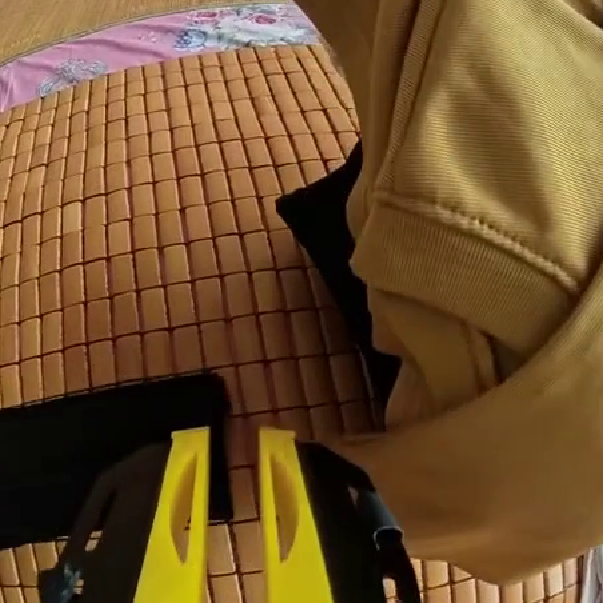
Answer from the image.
**Question:** Could you estimate how far the point at (358, 396) is from the camera?
(A) 45.2 cm
(B) 29.3 cm
**Answer:** (B)

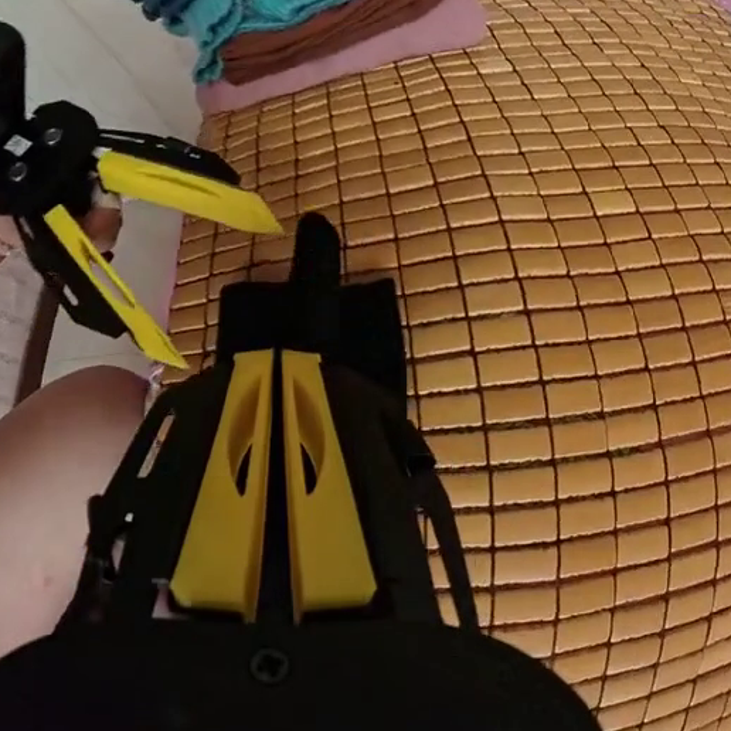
**Question:** Could you estimate how far the point at (374, 242) is from the camera?
(A) 29.0 cm
(B) 14.9 cm
(C) 56.2 cm
(D) 7.7 cm
**Answer:** (A)

